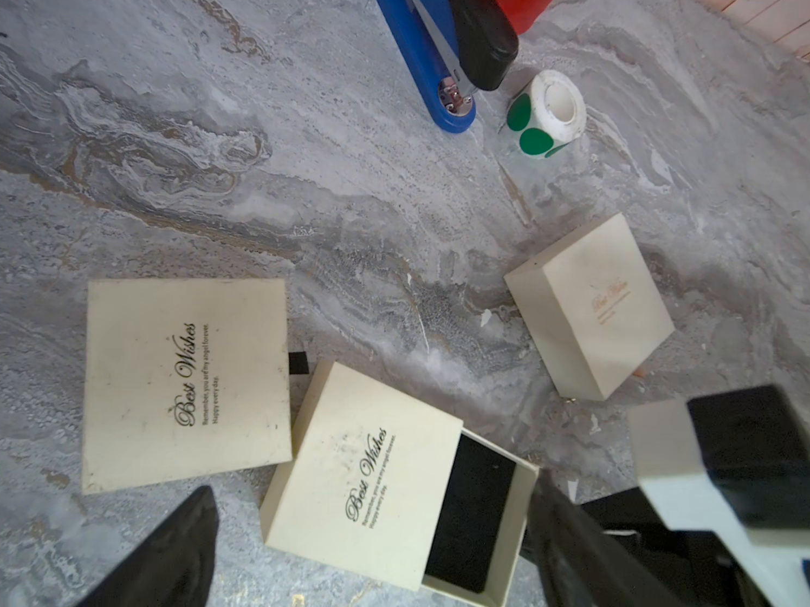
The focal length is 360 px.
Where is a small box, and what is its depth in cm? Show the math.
Position in the image: (586, 297)
Endpoints: (533, 340), (654, 284)
Apparent size = √((654 − 533)² + (340 − 284)²) = 133 px
Real size ≈ 9.6 cm
Depth = focal length × real size / apparent size = 360 × 9.6 / 133 = 26.0 cm
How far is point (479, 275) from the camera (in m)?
0.255
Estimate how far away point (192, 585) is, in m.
0.082
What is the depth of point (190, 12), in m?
0.214
